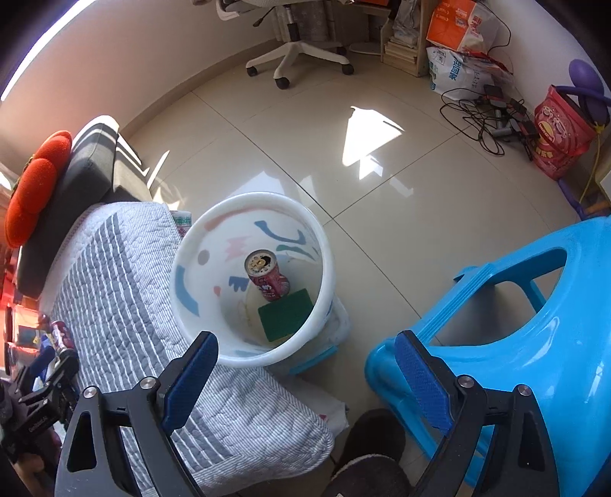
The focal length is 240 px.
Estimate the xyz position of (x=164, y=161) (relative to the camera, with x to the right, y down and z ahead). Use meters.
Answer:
(-0.614, -0.459, 0.801)

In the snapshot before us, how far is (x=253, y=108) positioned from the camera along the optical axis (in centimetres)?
80.4

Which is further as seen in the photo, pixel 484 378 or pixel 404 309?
pixel 404 309

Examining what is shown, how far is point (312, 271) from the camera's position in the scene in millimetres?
390

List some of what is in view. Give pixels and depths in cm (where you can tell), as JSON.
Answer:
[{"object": "red can", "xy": [267, 276], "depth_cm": 31.9}, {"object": "green sponge", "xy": [286, 315], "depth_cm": 35.8}, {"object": "office chair", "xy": [298, 50]}, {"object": "white patterned bin", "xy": [183, 290], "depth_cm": 25.1}, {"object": "blue plastic stool", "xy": [547, 357]}]

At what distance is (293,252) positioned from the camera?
0.387 metres

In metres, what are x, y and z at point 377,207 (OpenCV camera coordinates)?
(0.181, -0.159, 0.574)

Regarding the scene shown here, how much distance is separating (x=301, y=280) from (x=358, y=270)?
0.187 meters

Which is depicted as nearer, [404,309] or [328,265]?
[328,265]

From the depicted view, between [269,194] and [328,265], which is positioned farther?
[269,194]

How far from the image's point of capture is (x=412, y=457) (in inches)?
14.31

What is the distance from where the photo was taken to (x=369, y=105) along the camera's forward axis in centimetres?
71.3

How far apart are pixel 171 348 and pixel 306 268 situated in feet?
0.809

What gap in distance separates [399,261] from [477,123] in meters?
0.750

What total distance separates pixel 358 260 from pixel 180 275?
0.393 meters

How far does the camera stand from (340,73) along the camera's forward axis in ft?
2.712

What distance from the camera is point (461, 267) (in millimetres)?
491

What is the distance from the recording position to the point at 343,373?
1.526 ft
